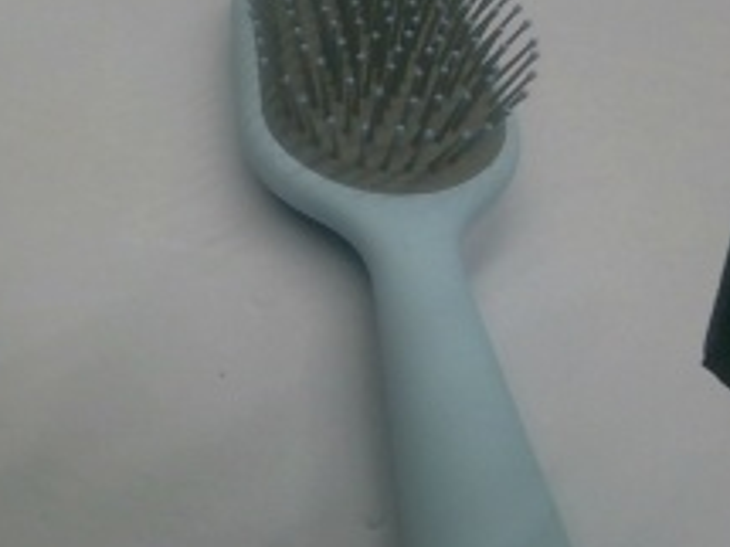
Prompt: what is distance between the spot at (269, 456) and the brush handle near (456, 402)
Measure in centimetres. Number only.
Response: 3.9

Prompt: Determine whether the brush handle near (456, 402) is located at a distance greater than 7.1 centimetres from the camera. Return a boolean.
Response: True

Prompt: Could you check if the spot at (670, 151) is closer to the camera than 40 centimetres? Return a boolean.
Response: True

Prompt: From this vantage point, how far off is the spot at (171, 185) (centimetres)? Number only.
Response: 18.6

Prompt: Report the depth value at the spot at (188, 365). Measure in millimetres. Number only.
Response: 156

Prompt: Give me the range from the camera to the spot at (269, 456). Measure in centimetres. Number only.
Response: 14.7

